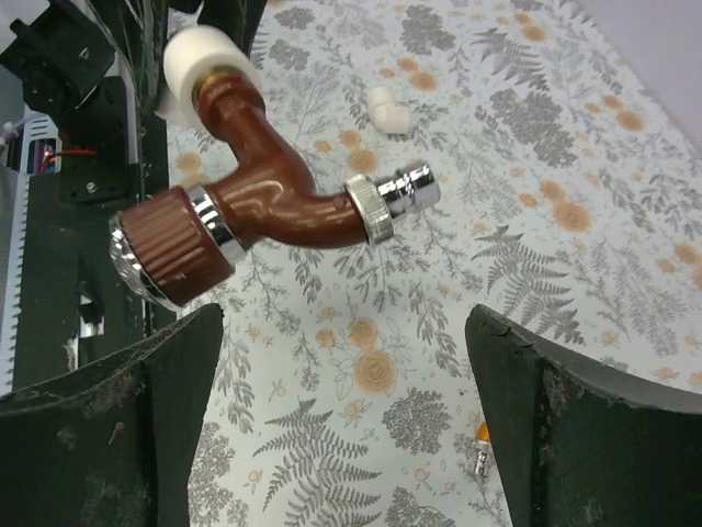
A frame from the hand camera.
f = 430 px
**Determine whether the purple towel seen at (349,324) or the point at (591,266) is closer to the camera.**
not visible

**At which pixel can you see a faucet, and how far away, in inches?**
(275,203), 6 inches

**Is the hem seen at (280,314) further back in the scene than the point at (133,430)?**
not in frame

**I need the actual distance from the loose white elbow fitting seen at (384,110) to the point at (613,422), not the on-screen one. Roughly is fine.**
20 inches

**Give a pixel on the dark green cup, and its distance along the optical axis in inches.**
no dark green cup in this image

